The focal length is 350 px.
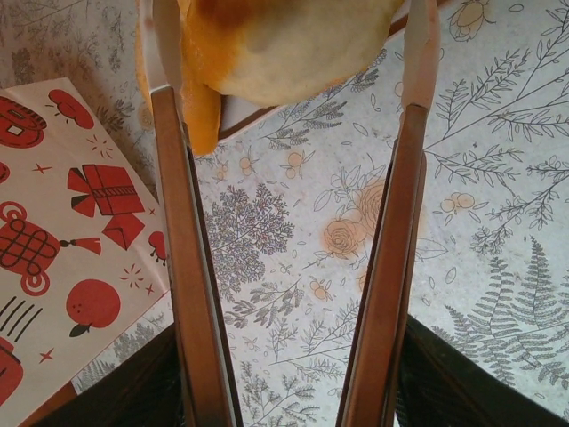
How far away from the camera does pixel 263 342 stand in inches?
12.84

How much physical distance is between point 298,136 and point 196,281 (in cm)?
19.4

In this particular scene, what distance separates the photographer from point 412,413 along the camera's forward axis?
0.081 meters

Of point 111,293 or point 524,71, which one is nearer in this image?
point 524,71

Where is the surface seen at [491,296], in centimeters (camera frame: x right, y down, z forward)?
(12.7, 4.9, 21.3)

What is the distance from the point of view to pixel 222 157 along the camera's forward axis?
0.970 feet

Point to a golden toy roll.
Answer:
[284, 45]

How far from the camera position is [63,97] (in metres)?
0.320

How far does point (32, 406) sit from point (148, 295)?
109 mm

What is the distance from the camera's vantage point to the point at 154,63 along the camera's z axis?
0.104 m

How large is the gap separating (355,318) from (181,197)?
21.6cm

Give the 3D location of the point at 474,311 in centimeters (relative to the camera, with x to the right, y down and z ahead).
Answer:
(12.1, 6.1, 22.0)

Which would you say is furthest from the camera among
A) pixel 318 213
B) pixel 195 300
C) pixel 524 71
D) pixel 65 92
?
pixel 65 92

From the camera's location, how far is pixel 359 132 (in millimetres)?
230

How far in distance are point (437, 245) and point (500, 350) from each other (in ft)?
0.254

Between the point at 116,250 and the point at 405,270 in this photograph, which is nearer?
the point at 405,270

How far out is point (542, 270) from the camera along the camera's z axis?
195 mm

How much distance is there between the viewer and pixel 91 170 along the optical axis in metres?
0.309
